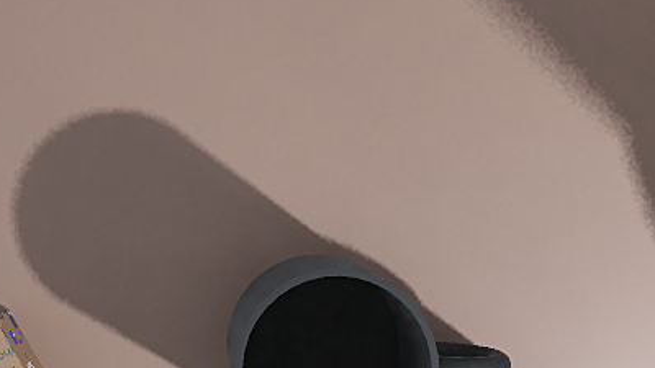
Prompt: At what distance from the camera does the mug at pixel (341, 363) appear? Tell me briefly.
Response: In camera coordinates, the mug at pixel (341, 363) has a depth of 83.4 cm.

Prompt: What's the depth of point (266, 334) in this frame? Tell me briefly.
Response: The z-distance from the camera to point (266, 334) is 83.2 cm.

Prompt: Tell me the distance from the viewpoint to point (523, 321). Tell me briefly.
Response: Point (523, 321) sits 84.5 cm from the camera.

